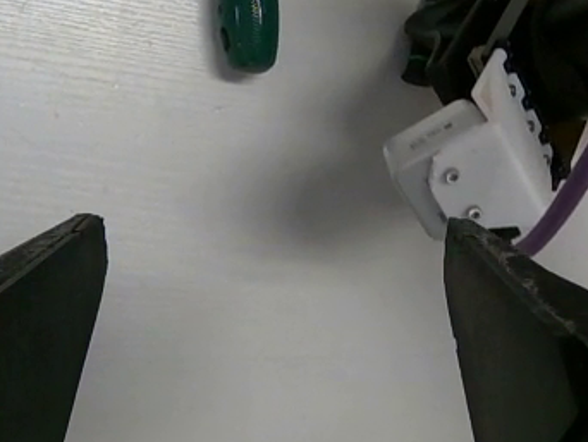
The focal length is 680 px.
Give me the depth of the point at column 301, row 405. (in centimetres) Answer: Approximately 39.9 cm.
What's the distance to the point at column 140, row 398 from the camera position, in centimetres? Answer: Approximately 35.4 cm.
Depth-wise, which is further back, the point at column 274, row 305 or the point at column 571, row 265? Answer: The point at column 571, row 265.
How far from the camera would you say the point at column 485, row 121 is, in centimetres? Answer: Approximately 25.0 cm.
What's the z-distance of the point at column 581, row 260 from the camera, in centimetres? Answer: Approximately 49.1 cm.
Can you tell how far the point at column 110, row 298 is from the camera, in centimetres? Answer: Approximately 33.9 cm.
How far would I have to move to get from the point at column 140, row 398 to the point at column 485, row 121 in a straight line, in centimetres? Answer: Approximately 22.2 cm.
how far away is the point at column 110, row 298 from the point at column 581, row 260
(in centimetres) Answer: Approximately 33.6 cm.
